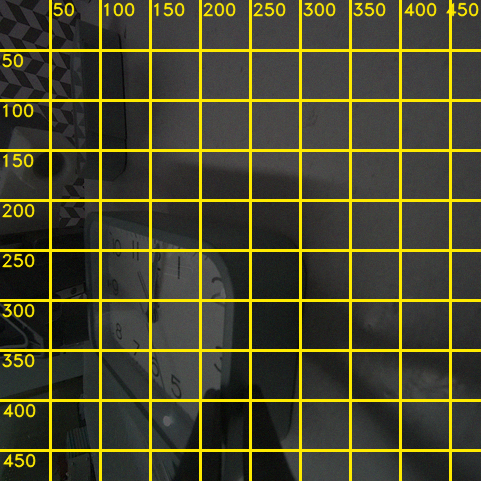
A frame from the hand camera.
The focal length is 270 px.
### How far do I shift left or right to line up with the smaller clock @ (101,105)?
0.115m to the left.

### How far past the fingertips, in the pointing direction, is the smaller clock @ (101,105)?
Approx. 0.253m.

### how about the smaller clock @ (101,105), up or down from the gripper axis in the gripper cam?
Up.

